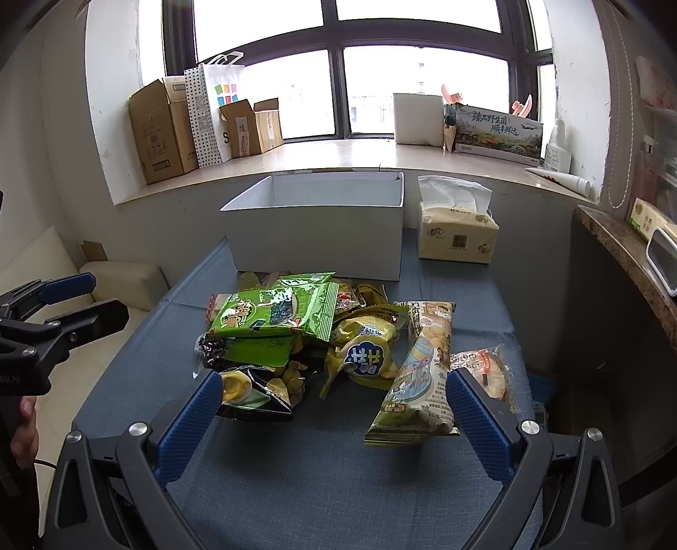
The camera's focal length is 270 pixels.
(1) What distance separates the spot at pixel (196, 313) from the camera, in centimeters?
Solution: Approx. 38.1 cm.
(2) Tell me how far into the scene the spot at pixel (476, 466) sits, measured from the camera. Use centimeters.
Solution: Approx. 17.4 cm.
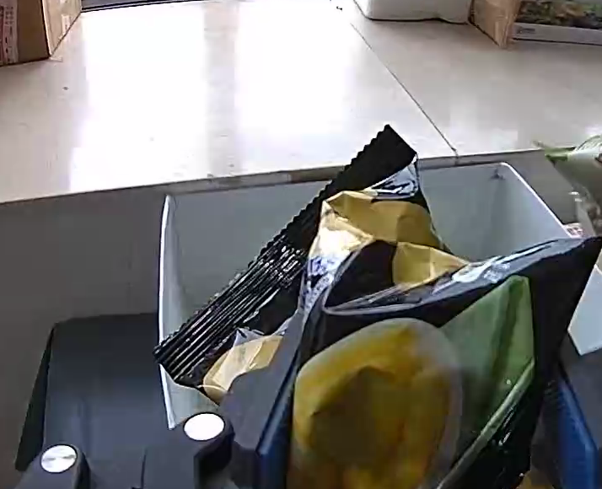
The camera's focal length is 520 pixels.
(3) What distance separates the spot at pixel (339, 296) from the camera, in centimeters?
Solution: Approx. 11.3 cm.
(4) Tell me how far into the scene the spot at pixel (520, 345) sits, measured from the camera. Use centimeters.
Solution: Approx. 8.9 cm.
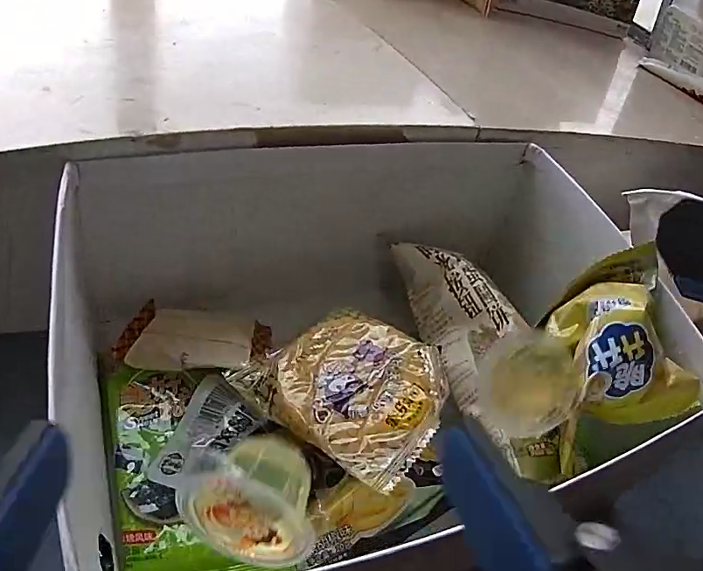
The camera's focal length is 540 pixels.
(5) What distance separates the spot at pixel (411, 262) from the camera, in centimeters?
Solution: Approx. 32.8 cm.
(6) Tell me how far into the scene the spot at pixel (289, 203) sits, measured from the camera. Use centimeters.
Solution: Approx. 29.6 cm.
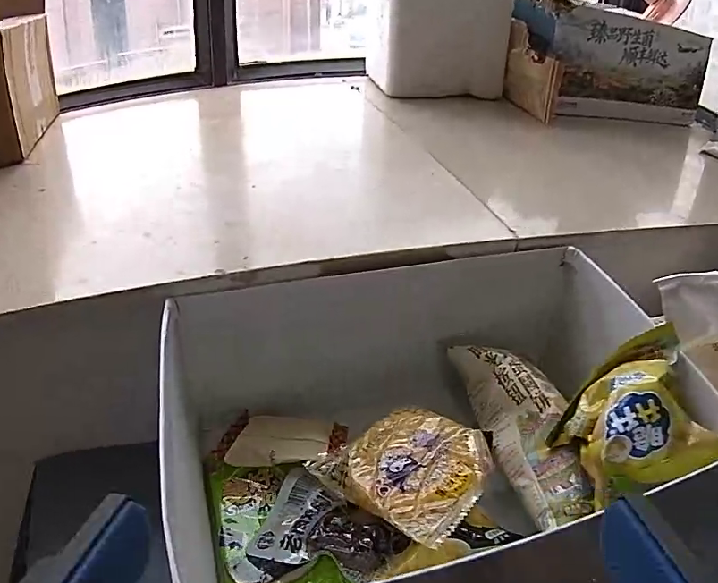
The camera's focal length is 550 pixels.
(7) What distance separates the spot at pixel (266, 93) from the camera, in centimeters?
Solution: Approx. 71.8 cm.
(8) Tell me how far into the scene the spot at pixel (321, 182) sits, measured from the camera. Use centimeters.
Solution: Approx. 45.0 cm.
